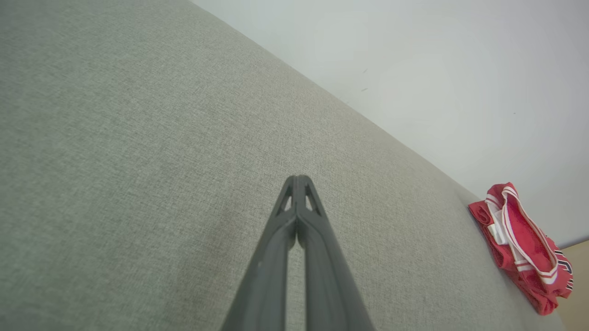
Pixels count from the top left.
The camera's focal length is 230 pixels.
1. Which sits closer to the camera, the spot at <44, 202> or the spot at <118, 110>, in this frame?
[A] the spot at <44, 202> [B] the spot at <118, 110>
A
2. Which sits closer to the camera, the spot at <212, 62> or the spot at <112, 150>, in this frame?
[A] the spot at <212, 62> [B] the spot at <112, 150>
B
3. Which sits closer to the camera, the spot at <237, 79> or the spot at <232, 243>, in this frame?
[A] the spot at <237, 79> [B] the spot at <232, 243>
B
